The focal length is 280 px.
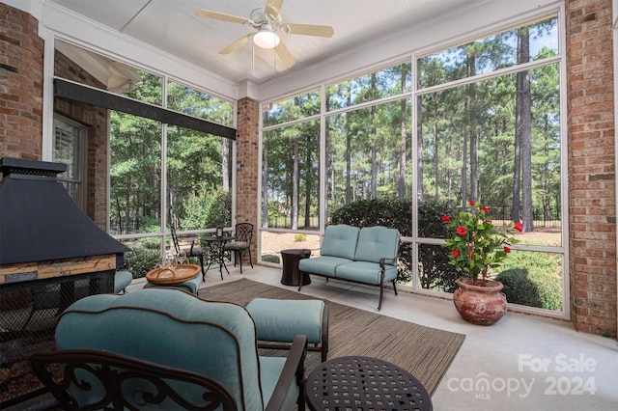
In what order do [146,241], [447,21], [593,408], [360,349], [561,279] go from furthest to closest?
1. [146,241]
2. [447,21]
3. [561,279]
4. [360,349]
5. [593,408]

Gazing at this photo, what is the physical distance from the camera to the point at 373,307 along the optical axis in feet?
11.6

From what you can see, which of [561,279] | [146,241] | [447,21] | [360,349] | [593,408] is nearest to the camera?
[593,408]

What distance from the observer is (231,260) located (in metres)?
5.89

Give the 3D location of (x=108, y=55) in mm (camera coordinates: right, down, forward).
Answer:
(-2899, -2172, 4098)

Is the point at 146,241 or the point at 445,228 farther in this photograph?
the point at 146,241

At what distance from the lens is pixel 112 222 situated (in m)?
4.12

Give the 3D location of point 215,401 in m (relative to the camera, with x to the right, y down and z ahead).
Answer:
(-0.25, 0.53, 0.77)

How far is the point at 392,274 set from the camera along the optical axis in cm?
370

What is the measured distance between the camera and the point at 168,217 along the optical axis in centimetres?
479

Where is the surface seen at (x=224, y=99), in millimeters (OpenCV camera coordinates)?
(-1719, -2151, 5762)

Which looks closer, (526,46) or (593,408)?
(593,408)

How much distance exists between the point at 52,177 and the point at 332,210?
145 inches

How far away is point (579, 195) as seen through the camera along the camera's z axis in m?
2.78

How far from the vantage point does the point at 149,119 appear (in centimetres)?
453

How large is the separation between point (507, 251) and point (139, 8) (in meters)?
5.20

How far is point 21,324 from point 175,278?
1.12 meters

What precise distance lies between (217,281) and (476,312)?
3.70 metres

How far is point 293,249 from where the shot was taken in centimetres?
491

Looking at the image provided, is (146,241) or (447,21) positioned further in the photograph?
(146,241)

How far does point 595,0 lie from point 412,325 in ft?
11.9

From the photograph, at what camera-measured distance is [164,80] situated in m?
4.77

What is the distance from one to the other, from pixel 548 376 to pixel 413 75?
3731mm
